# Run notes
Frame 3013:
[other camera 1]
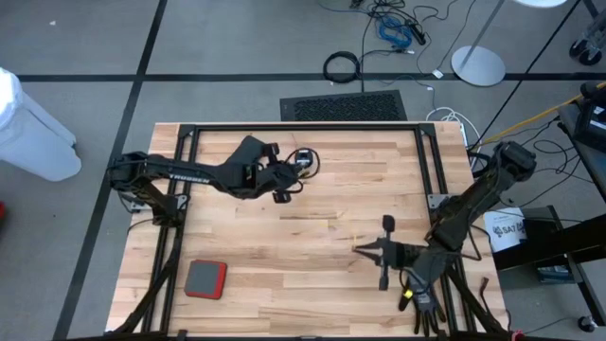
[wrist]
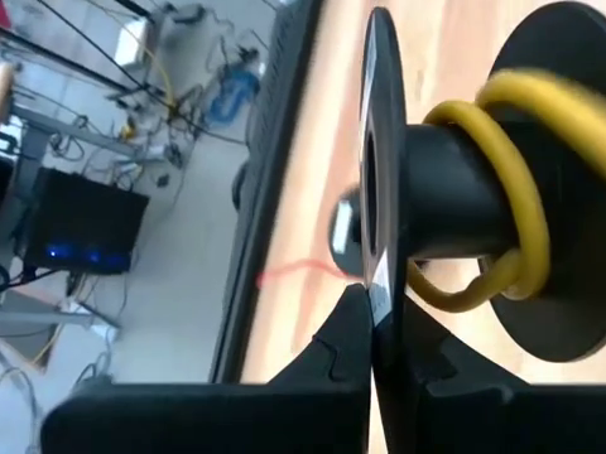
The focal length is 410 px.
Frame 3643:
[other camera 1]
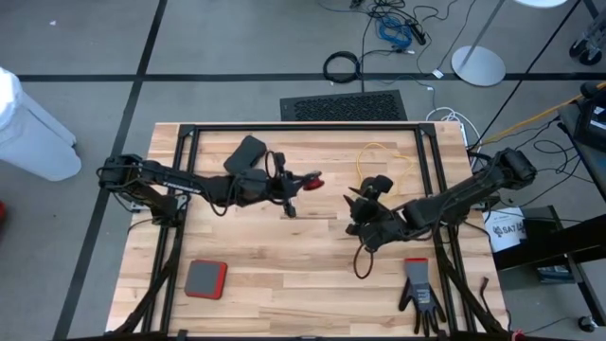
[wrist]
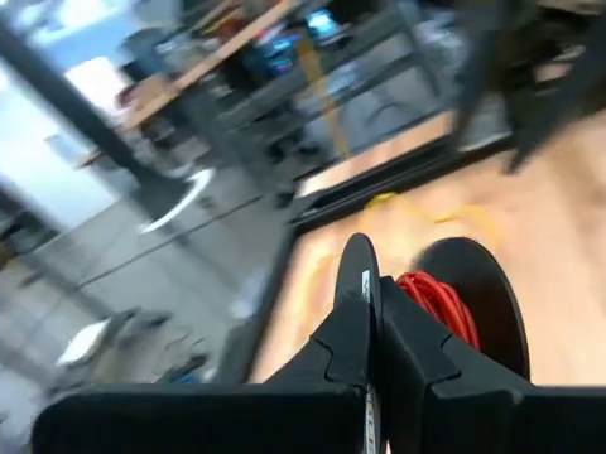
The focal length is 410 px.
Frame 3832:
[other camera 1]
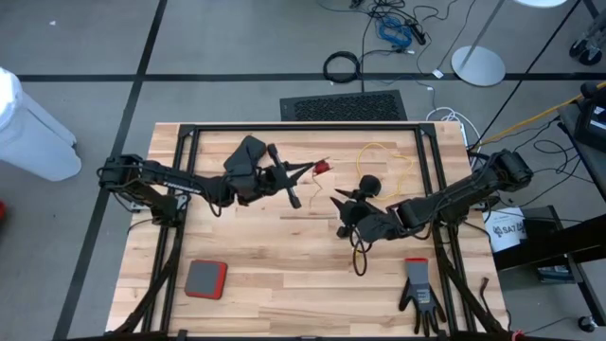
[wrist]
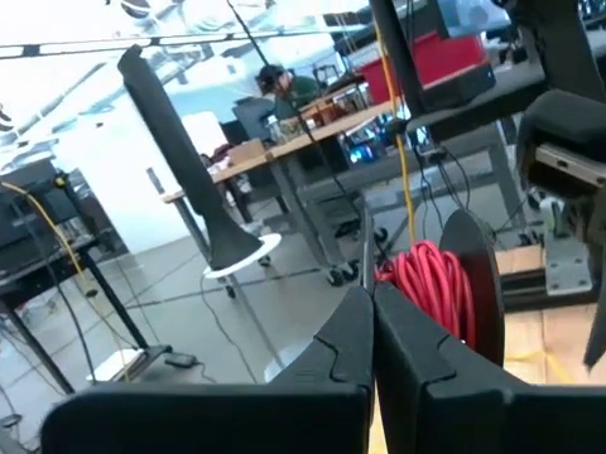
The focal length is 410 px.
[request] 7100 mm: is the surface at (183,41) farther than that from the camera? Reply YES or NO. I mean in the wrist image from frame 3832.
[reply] NO
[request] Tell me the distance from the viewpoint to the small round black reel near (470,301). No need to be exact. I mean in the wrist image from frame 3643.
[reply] 119 mm
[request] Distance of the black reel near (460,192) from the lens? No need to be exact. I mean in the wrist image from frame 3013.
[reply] 86 mm
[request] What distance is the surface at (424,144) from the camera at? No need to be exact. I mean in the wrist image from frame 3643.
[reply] 585 mm
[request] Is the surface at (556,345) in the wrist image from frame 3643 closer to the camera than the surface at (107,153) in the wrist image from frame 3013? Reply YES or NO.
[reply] YES
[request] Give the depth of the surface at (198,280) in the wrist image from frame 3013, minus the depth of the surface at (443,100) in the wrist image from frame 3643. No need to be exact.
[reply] -277 mm
